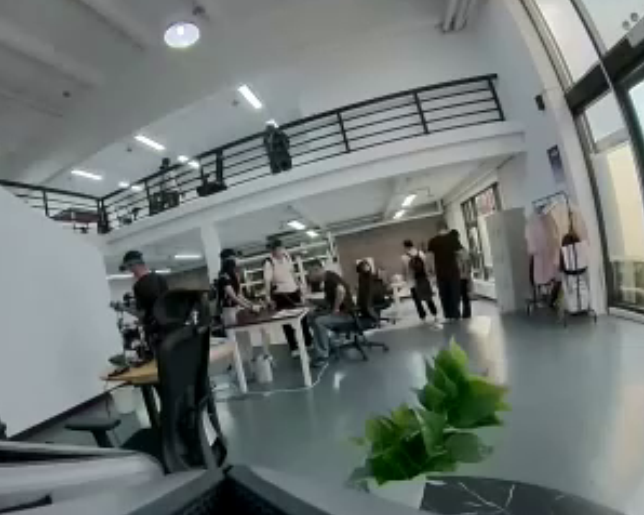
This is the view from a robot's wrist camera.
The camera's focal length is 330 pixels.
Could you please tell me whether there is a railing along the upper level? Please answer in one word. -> Yes
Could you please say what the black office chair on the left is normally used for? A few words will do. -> Sitting at a desk
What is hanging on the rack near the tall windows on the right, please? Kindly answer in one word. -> Clothes
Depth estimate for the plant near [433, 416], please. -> The plant near [433, 416] lies at roughly 0.44 m from the camera.
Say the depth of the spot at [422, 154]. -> Seen from the camera, the spot at [422, 154] lies at a depth of 4.94 m.
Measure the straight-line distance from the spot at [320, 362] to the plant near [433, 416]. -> Going straight from the spot at [320, 362] to the plant near [433, 416] covers 3.42 m.
